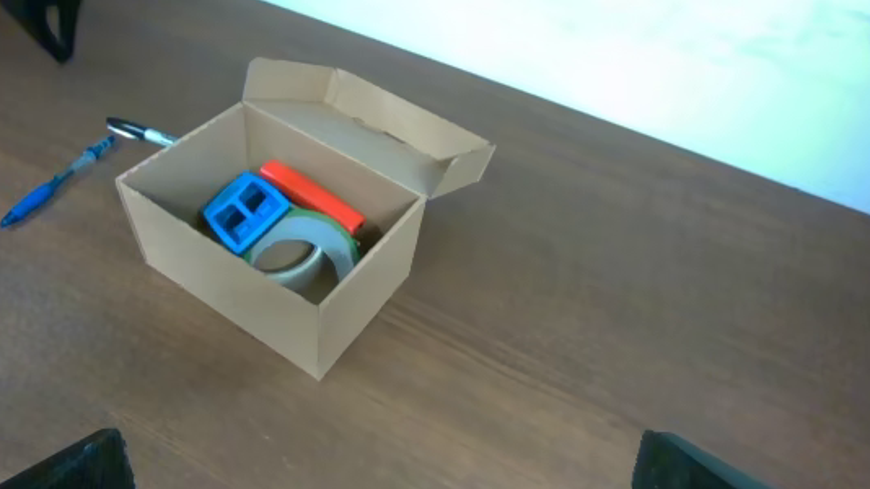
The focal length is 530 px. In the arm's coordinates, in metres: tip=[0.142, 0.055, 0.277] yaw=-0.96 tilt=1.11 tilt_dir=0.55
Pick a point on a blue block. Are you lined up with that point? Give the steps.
Blue block: pixel (250, 206)
Spot straight below the gripper: below the image
Gap right in the image: about -0.085 m
Gap up in the image: about 0.257 m
Image right, in the arm's axes = (cos(yaw), sin(yaw)) = (cos(-0.96), sin(-0.96)) = (0.574, -0.819)
Image up, in the arm's axes = (-sin(yaw), cos(yaw)) = (0.819, 0.574)
Move = gap right * image right + gap up * image up = -0.085 * (0.574, -0.819) + 0.257 * (0.819, 0.574) = (0.162, 0.217) m
New position = tip + move = (0.142, 0.055) + (0.162, 0.217) = (0.304, 0.272) m
Length of the move = sqrt(0.162^2 + 0.217^2) = 0.271 m
Lined up (within 0.02 m)? 0.271 >= 0.02, so no
